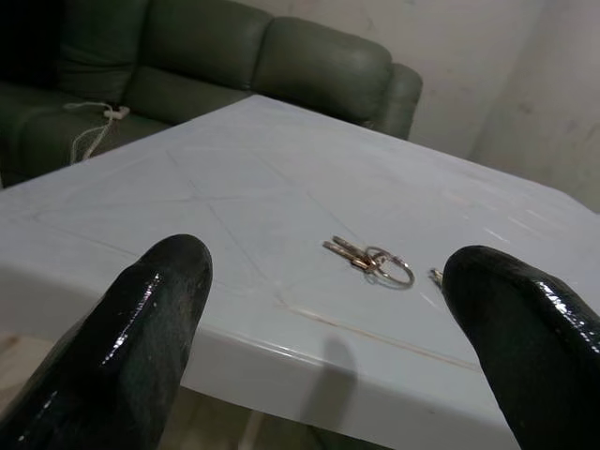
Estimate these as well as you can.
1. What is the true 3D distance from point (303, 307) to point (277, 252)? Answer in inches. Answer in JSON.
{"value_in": 2.3}
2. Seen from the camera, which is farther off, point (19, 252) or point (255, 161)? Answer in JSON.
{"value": "point (255, 161)"}
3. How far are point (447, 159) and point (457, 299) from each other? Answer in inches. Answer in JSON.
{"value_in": 31.6}
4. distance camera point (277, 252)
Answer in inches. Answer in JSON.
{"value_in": 10.6}
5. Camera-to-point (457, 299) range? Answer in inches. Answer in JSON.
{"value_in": 3.8}
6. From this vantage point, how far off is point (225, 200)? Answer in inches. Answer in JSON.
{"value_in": 12.7}
